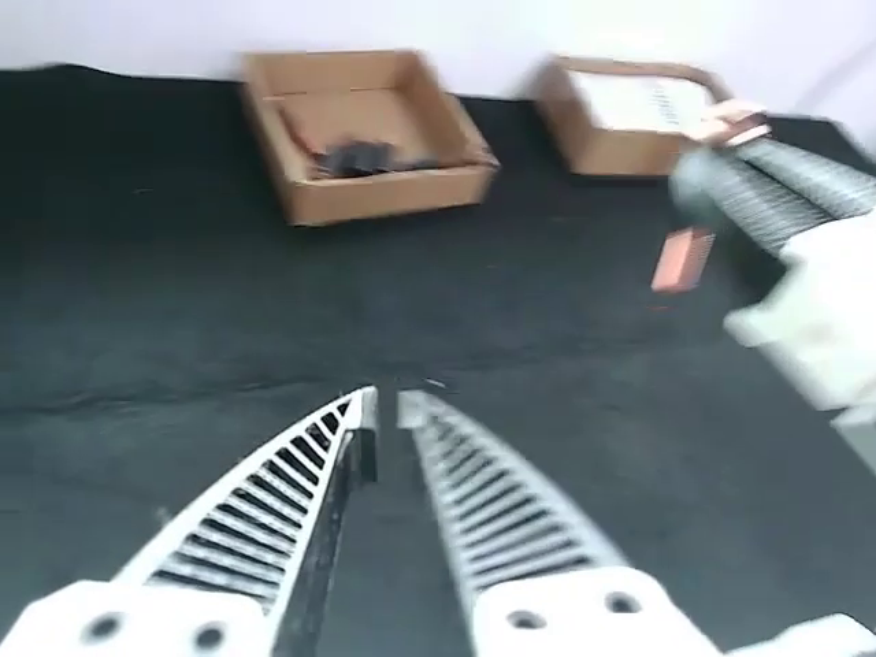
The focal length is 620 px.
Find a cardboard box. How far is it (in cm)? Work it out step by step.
Pixel: (397, 192)
Edges: (262, 142), (467, 115)
Apparent size = √((467 - 262)² + (142 - 115)²) = 207 px
Real size ≈ 15.9 cm
Distance = focal length × real size / apparent size = 620 × 15.9 / 207 = 47.6 cm
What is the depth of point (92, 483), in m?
0.304
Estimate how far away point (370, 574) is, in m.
0.312
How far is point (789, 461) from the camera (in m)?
0.423
